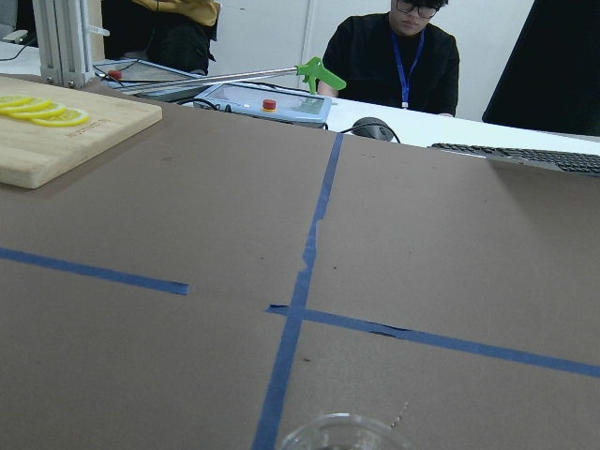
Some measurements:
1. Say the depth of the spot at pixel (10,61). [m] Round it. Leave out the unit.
1.14
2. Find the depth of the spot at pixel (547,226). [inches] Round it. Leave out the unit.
17
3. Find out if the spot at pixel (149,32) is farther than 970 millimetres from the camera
yep
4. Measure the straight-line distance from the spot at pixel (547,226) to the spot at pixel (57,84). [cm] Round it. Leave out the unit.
65
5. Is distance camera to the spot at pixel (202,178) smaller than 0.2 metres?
nope
